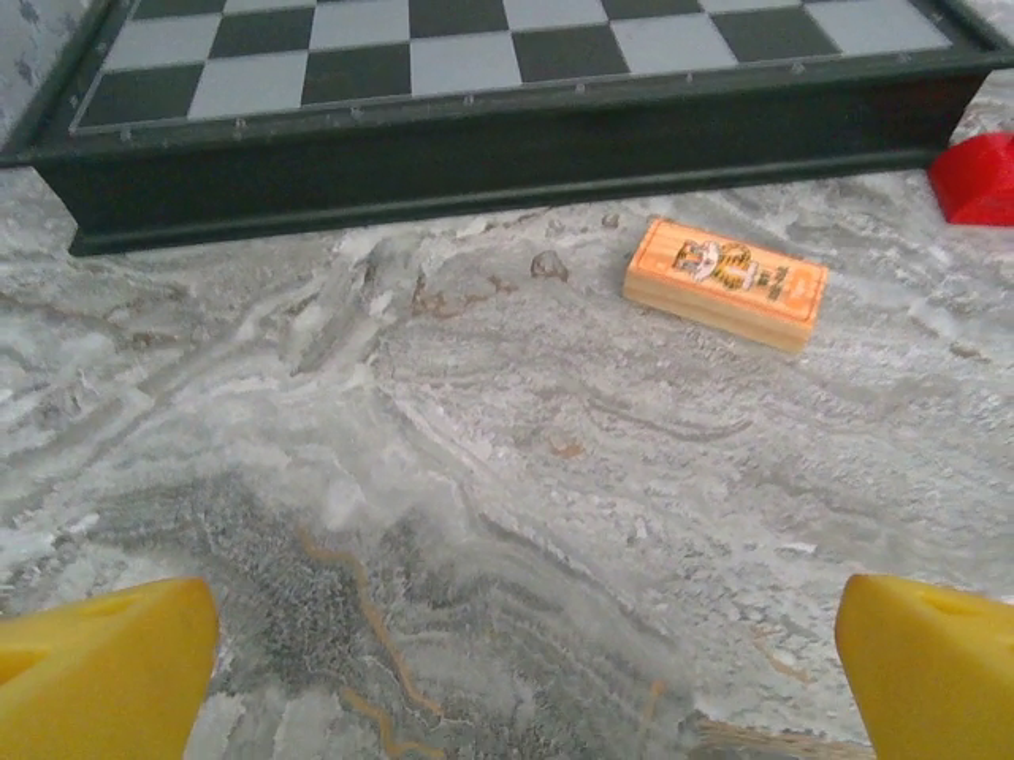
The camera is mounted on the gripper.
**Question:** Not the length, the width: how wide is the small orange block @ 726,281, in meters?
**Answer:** 0.030 m

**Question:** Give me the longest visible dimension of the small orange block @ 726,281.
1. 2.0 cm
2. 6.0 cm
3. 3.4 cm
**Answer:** 2.

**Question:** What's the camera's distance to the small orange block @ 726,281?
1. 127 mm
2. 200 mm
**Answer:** 2.

